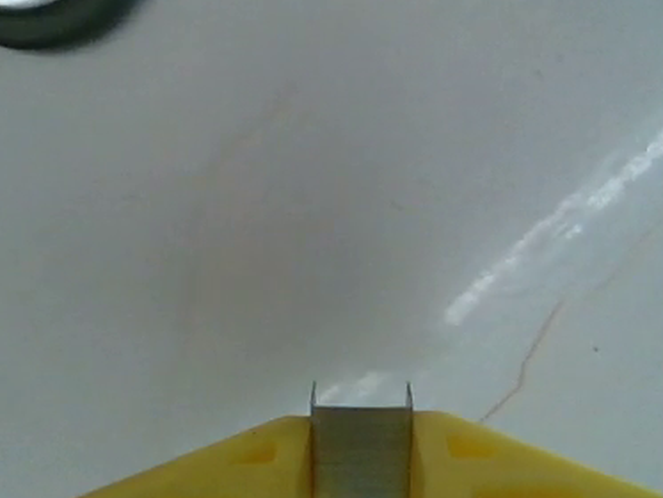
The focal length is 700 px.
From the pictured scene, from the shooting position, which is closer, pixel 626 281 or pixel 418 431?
pixel 418 431

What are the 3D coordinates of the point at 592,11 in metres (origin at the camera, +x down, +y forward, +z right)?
(-0.039, 0.111, 0.043)

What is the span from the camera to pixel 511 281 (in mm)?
124

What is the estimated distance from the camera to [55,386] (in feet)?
0.410

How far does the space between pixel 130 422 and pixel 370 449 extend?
0.055 meters

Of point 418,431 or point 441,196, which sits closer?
point 418,431

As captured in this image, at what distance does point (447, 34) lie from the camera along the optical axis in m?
0.111

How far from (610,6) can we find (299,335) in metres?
0.077

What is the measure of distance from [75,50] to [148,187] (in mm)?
25

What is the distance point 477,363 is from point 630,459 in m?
0.037

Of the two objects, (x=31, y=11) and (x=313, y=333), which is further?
(x=313, y=333)

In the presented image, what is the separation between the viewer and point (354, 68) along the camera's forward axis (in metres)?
0.112

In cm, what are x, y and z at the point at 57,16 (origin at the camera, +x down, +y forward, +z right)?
(-3.4, 10.1, -4.0)

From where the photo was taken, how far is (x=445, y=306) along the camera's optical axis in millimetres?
125

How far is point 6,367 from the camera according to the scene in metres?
0.124

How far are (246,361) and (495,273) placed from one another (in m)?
0.046

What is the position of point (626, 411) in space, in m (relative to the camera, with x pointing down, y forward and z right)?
(0.030, 0.132, 0.055)

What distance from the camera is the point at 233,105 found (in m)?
0.113

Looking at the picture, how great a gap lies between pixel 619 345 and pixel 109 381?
92mm

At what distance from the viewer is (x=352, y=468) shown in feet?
0.299

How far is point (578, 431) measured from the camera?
0.436 ft
